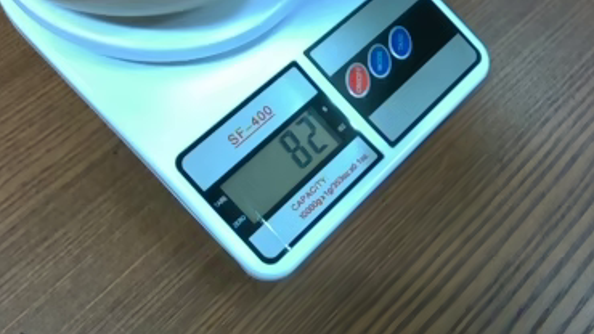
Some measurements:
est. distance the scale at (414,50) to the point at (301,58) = 54 millimeters
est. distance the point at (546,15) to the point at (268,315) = 214 millimeters
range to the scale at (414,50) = 237 millimeters
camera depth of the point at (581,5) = 287 millimeters
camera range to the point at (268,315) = 207 millimeters
